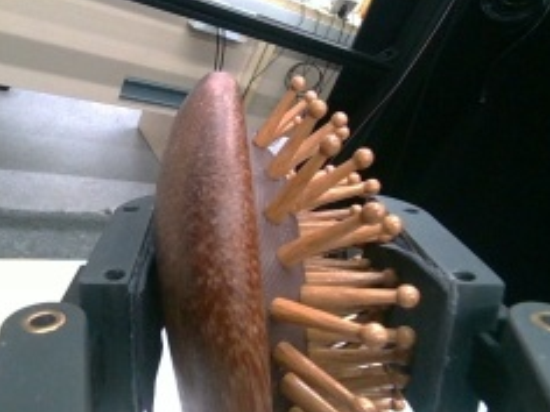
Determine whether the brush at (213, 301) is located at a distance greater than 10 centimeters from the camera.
no

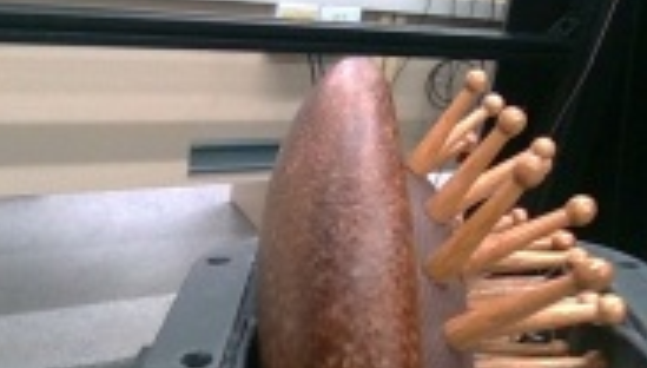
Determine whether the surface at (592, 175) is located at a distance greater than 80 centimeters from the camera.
yes

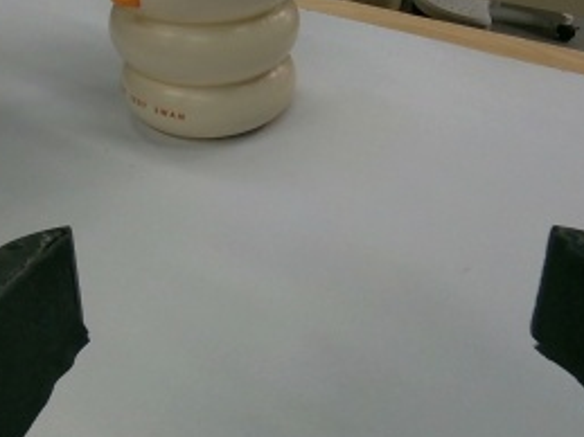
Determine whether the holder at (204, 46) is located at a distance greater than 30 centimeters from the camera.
no

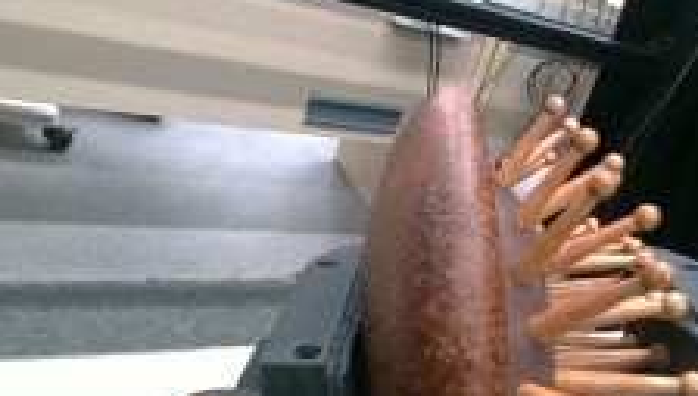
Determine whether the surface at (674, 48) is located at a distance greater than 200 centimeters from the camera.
no

